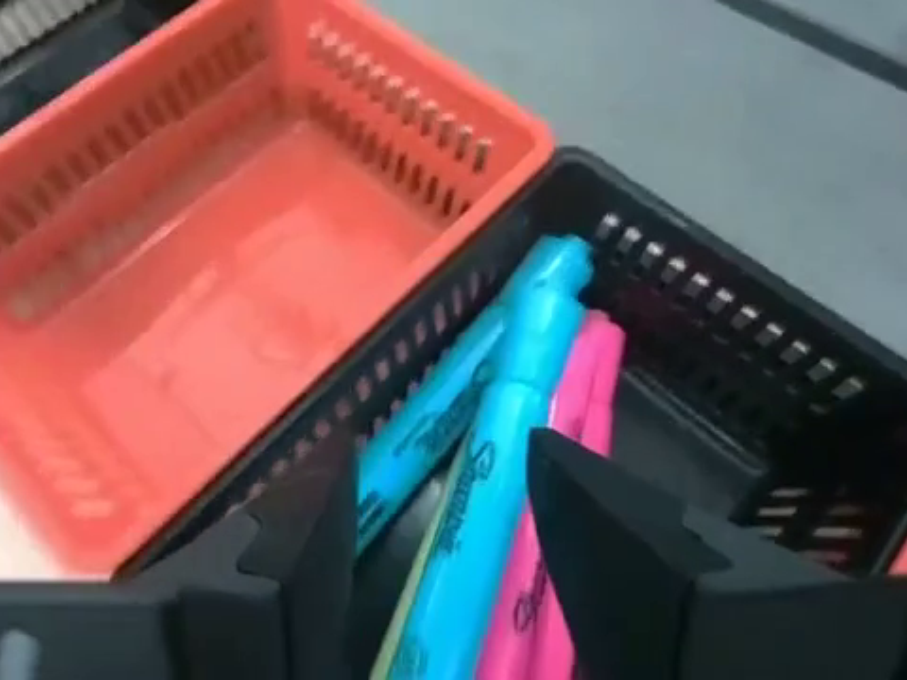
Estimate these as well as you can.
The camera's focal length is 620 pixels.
- In a straight line, how far is the light blue capped marker near [486, 463] from the fingertips?
1: 0.7 inches 2: 1.4 inches 3: 2.6 inches
- 2
- How far do you have to raise or lower the gripper, in its own frame, to point straight at the pink capped marker near [522, 590]?
1: 1.8 inches up 2: 1.8 inches down
- 2
- lateral offset of the empty orange slatted plastic bin near [184, 291] from the gripper fingers?
1: 3.1 inches left 2: 3.1 inches right
- 1
- Give the distance from the end effector fingertips to the black slatted plastic bin near [760, 405].
1: 4.2 inches 2: 6.4 inches 3: 2.8 inches
- 1
- From the fingertips, how far forward (along the gripper axis) is the pink capped marker near [522, 590]?
- 0.6 inches
